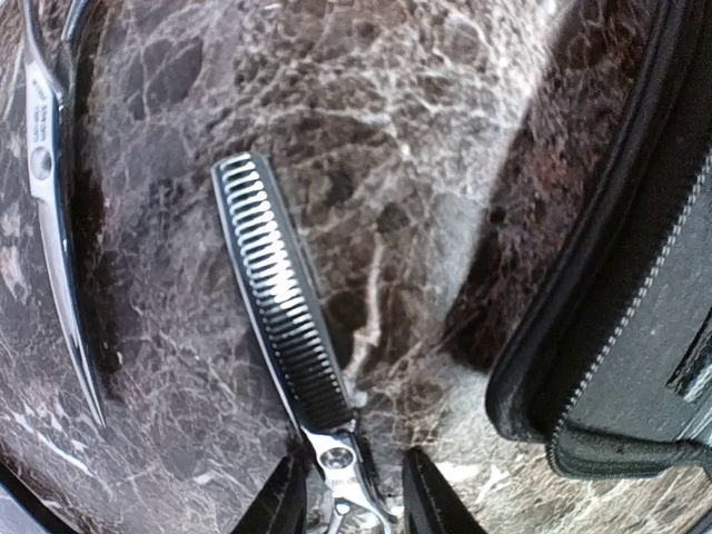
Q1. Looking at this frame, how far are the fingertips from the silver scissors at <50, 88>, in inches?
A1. around 4.6 in

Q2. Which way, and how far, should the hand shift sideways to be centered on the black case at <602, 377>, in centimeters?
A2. right by 5.5 cm

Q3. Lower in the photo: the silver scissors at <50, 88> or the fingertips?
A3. the fingertips

